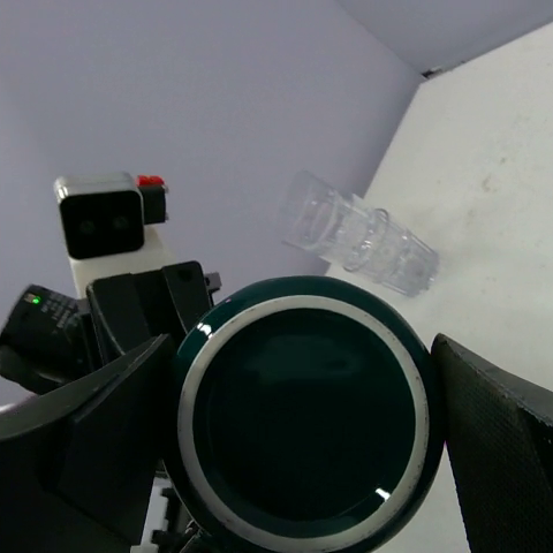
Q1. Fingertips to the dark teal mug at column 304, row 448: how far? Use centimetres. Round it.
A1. Estimated at 4 centimetres.

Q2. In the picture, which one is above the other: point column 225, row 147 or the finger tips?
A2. In the picture, point column 225, row 147 is above the finger tips.

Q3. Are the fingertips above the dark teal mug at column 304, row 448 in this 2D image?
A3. Yes.

